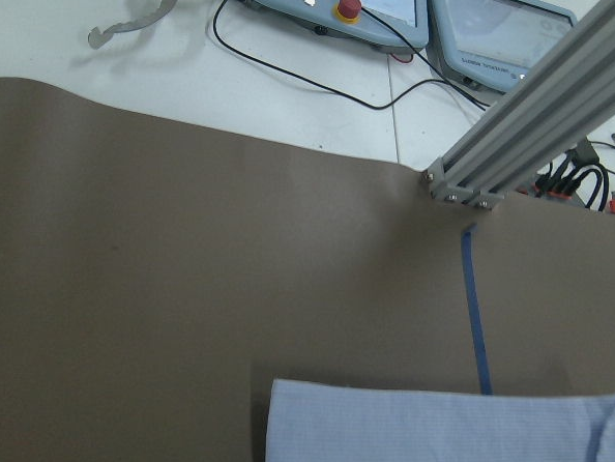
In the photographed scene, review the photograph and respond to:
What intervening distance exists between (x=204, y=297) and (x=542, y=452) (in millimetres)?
270

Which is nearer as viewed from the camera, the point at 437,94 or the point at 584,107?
the point at 584,107

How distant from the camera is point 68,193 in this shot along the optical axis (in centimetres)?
32.3

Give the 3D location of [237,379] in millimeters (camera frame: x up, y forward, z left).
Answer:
(-94, 305, 44)

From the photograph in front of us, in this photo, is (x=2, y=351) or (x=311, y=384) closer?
(x=2, y=351)

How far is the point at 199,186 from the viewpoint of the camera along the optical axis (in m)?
0.357

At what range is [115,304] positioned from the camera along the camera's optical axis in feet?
0.988

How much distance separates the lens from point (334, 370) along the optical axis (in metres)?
0.329

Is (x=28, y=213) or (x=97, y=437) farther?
(x=28, y=213)

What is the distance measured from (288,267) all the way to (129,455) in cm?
15.5

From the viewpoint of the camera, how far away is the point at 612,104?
31.5 centimetres

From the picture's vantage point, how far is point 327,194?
394mm

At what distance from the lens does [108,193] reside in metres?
0.332

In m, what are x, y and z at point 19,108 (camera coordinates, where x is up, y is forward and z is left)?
(0.086, 0.337, 0.201)

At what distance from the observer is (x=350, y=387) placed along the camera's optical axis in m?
0.326

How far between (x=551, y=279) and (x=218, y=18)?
474 mm

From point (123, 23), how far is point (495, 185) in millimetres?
399

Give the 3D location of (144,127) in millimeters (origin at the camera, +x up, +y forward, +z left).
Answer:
(77, 364, 122)

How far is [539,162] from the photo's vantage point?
0.376m

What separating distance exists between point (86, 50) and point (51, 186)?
0.249m

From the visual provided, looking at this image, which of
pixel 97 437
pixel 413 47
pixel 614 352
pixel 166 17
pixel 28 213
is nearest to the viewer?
pixel 97 437

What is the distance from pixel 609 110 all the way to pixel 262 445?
1.028 ft

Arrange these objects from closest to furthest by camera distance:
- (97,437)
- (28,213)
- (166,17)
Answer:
1. (97,437)
2. (28,213)
3. (166,17)
